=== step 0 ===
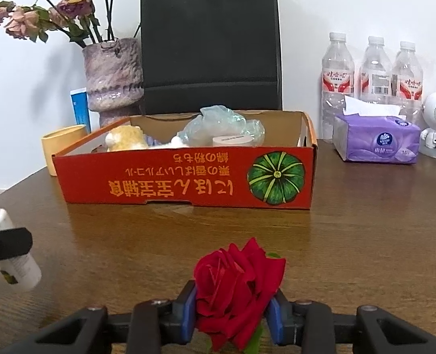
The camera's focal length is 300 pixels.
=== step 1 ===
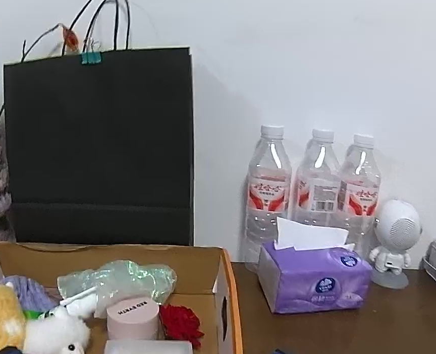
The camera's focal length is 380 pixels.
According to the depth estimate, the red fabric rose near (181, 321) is 0.370 meters from the camera.
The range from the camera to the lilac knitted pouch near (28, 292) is 0.421 meters.
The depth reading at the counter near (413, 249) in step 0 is 0.228 meters.
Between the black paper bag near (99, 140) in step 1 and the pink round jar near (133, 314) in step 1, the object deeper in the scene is the black paper bag.
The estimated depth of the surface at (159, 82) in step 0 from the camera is 0.541 meters.
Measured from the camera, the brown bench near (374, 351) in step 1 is 0.389 meters away.
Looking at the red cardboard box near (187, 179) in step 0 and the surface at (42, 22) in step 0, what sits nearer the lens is the red cardboard box near (187, 179) in step 0.
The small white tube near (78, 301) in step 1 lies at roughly 0.365 meters from the camera.
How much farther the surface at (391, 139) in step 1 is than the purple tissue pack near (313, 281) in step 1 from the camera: 0.127 meters.
